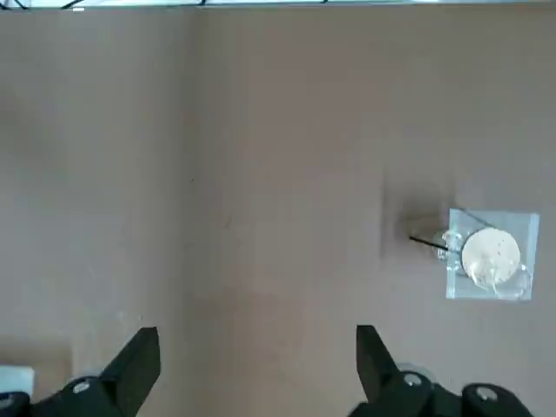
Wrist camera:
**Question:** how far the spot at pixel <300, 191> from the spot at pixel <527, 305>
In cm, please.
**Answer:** about 45.7 centimetres

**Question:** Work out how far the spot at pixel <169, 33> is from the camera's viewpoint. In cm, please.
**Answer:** about 58.3 centimetres

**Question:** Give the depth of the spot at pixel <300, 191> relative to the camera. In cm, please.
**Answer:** about 59.5 centimetres

